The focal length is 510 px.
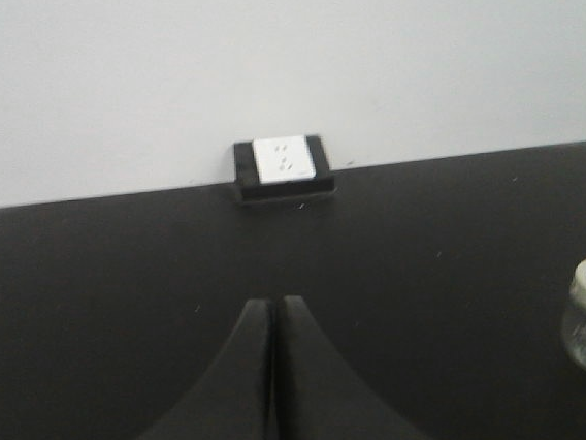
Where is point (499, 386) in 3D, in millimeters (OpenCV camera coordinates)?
(170, 137, 433)

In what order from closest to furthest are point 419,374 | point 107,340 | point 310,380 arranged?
1. point 310,380
2. point 419,374
3. point 107,340

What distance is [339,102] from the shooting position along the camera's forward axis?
2.725ft

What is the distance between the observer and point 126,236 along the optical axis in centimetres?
68.8

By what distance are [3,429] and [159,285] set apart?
0.212m

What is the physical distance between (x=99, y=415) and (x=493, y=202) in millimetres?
583

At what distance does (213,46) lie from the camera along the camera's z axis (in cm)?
74.7

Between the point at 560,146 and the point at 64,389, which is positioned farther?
the point at 560,146

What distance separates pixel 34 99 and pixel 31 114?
0.89 inches

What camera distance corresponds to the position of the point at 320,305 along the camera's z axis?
537 millimetres

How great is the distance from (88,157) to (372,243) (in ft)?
1.500

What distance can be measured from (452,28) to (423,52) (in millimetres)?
56

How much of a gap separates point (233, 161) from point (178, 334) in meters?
0.393

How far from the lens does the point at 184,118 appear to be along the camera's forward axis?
785mm

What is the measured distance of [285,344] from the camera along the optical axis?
0.098 meters

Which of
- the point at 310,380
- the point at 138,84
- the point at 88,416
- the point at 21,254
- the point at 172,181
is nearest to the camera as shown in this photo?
the point at 310,380

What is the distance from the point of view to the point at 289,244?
655 mm

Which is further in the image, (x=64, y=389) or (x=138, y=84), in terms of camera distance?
(x=138, y=84)

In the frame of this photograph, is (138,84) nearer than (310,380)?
No

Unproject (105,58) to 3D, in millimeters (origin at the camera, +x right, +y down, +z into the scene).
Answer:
(-271, -234, 722)

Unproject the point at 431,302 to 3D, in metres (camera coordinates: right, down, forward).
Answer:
(0.143, 0.085, 0.537)

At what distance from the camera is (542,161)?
2.885 feet

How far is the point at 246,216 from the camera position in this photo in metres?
0.730
